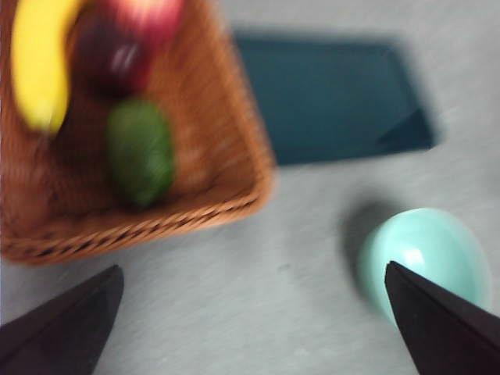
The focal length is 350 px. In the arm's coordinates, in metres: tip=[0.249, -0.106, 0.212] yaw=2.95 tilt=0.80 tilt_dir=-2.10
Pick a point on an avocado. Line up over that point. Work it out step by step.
Avocado: at (141, 152)
Spot straight below the gripper: (182, 308)
Offset right in the image ≈ -0.046 m
Offset up in the image ≈ 0.101 m
Image right, in the arm's axes = (cos(yaw), sin(yaw)) = (cos(2.95), sin(2.95)) = (-0.982, 0.190)
Image up, in the arm's axes = (-sin(yaw), cos(yaw)) = (-0.190, -0.982)
Move = offset right * image right + offset up * image up = -0.046 * (-0.982, 0.190) + 0.101 * (-0.190, -0.982) = (0.026, -0.108) m
Target = tip + move = (0.249, -0.106) + (0.026, -0.108) = (0.275, -0.214) m
Length of the move = sqrt(0.026^2 + (-0.108)^2) = 0.111 m
Lined up to begin with (within 0.02 m)? 0.111 >= 0.02, so no
